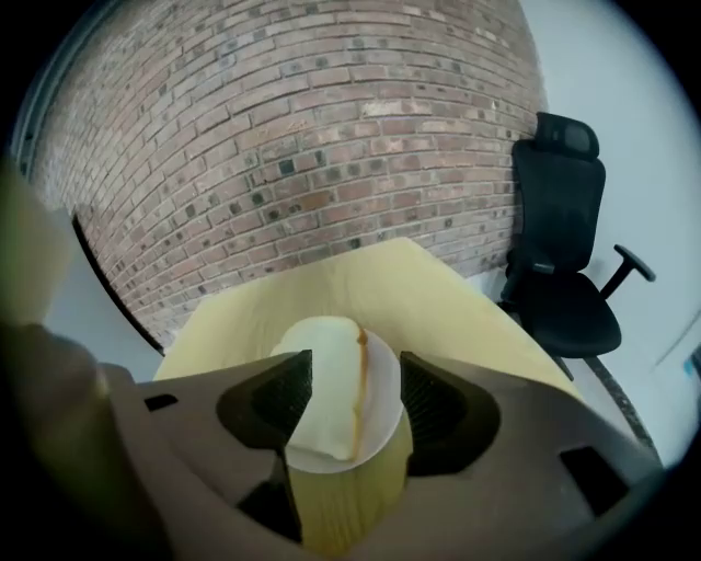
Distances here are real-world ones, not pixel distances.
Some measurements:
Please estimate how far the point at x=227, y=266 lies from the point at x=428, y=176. 84.3 cm.
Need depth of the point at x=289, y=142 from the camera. 39.8 cm.
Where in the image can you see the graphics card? No graphics card visible.
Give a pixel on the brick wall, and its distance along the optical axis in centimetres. x=308, y=141, 40.6 cm
